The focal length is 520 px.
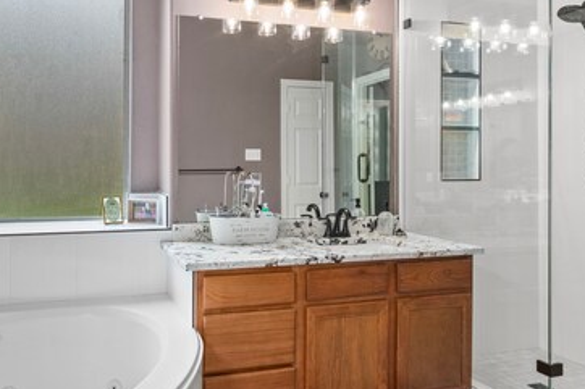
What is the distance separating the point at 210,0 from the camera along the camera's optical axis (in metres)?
2.72

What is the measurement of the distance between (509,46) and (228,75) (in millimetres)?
1482

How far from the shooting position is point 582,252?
286cm

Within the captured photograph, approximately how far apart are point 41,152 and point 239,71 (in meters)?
1.17

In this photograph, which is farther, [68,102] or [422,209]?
[422,209]

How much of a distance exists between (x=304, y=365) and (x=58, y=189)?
1.58 meters

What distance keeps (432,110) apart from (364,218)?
0.74 meters

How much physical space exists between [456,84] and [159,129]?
5.53 ft

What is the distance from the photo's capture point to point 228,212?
2659mm

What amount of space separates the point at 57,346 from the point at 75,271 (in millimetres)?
404

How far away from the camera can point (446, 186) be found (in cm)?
315

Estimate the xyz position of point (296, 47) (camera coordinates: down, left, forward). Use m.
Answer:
(-0.81, -0.01, 2.90)

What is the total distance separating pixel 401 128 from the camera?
3.21m

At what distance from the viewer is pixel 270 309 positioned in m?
2.27

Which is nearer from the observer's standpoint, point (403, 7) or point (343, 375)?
point (343, 375)

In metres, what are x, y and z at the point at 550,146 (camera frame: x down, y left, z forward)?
(-0.23, -1.15, 2.61)

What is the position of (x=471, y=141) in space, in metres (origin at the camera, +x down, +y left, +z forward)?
(-0.30, -0.97, 3.11)

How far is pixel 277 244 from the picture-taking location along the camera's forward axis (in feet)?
8.73

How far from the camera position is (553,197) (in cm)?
274

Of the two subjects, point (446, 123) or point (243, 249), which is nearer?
point (243, 249)

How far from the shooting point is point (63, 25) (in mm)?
2707
